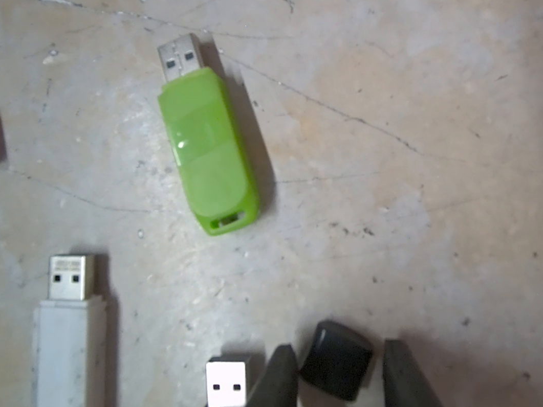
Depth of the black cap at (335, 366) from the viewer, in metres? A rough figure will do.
0.10 metres
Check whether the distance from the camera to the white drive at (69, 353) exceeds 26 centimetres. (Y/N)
N
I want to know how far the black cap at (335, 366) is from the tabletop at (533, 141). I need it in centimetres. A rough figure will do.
8 centimetres
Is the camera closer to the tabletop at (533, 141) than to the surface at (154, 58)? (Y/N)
Y
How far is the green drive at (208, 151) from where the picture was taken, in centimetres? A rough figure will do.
10 centimetres
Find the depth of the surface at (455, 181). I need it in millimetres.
91 millimetres
